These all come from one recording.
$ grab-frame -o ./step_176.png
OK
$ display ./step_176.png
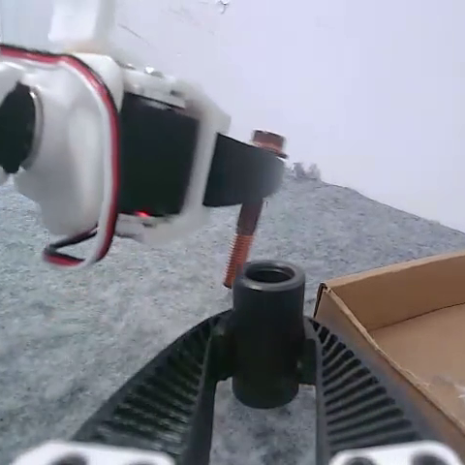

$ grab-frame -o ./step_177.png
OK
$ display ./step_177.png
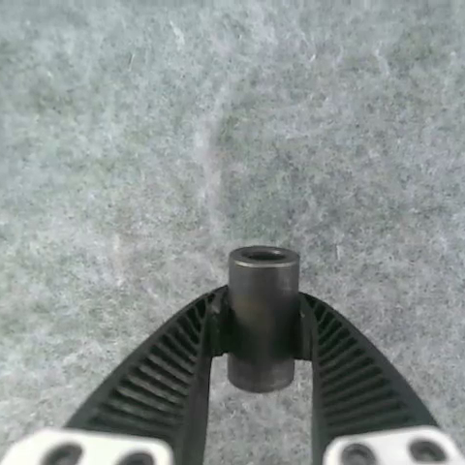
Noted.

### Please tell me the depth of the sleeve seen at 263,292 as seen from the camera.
~11.8 cm

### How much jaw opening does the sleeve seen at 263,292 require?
~2.0 cm

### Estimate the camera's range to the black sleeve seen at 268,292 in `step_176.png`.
~10.8 cm

